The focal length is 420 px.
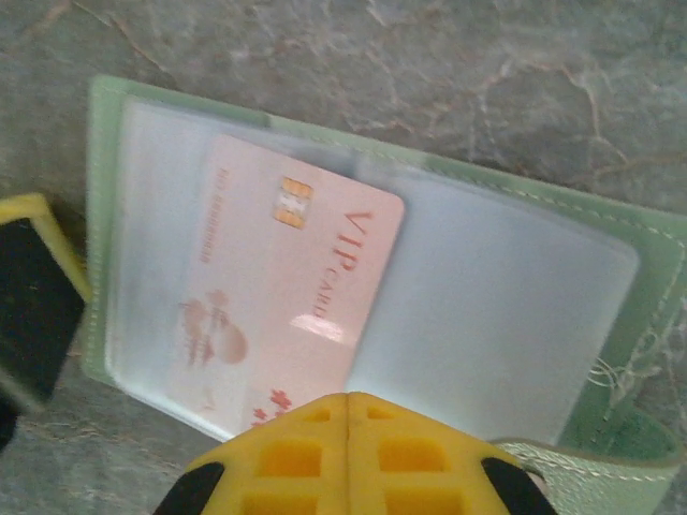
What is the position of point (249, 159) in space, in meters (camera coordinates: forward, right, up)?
(0.113, -0.026, 0.025)

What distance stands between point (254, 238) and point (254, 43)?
53 millimetres

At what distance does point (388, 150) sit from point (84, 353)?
0.14 m

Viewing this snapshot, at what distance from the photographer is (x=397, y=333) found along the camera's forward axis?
10.7 cm

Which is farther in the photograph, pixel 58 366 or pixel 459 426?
pixel 58 366

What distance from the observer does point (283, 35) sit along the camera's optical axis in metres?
0.11

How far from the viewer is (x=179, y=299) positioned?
0.427 feet

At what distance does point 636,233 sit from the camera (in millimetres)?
89

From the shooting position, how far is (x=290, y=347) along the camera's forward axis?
118 millimetres

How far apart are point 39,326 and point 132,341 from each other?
1.14 inches

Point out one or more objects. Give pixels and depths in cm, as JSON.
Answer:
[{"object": "opened green card holder", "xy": [494, 290], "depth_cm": 9.8}, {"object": "pink VIP card", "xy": [286, 290], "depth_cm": 11.5}]

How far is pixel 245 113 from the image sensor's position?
4.61 inches

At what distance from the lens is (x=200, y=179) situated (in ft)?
0.39

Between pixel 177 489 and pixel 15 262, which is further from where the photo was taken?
pixel 15 262

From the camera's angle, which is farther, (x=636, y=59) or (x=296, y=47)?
(x=296, y=47)

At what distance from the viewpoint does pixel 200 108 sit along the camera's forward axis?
0.400 feet

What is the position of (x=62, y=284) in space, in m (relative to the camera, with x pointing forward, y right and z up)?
(0.130, -0.089, -0.010)

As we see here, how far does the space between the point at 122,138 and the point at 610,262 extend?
0.14 metres
